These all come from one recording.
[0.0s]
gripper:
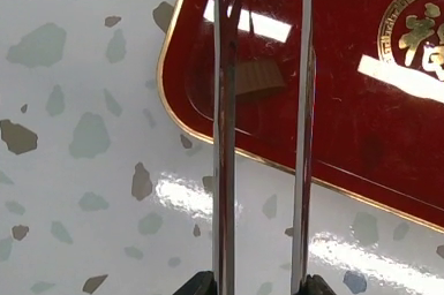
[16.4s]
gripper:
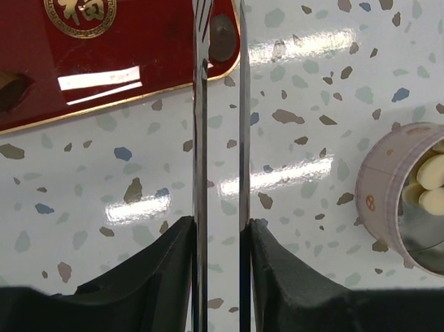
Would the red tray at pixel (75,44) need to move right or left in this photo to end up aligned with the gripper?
right
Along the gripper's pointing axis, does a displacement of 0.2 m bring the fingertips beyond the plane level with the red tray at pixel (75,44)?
Yes.
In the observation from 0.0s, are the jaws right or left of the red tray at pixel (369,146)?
left
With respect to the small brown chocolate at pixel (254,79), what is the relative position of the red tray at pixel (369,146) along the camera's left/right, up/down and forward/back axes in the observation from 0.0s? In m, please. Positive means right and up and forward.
0.058, -0.027, 0.027
